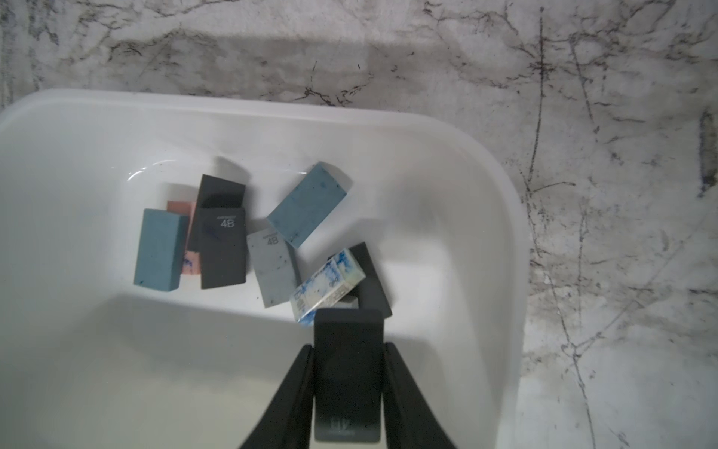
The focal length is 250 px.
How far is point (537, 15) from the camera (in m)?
0.156
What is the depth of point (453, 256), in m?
0.156
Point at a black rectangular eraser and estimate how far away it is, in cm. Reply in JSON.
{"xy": [223, 228], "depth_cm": 15.1}
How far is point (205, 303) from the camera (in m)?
0.171
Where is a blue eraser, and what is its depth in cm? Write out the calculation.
Location: (315, 197)
Endpoints: (280, 234), (333, 177)
Size in the image = √((333 − 280)² + (234 − 177)²) = 78 px
True size ≈ 4.4 cm
Distance from the camera = focal length × true size ÷ size in the image = 250 × 4.4 ÷ 78 = 14.1 cm
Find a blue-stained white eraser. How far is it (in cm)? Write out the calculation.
Location: (340, 275)
Endpoints: (294, 314), (355, 261)
Size in the image = √((355 − 294)² + (314 − 261)²) = 81 px
True size ≈ 4.6 cm
Distance from the camera = focal length × true size ÷ size in the image = 250 × 4.6 ÷ 81 = 14.2 cm
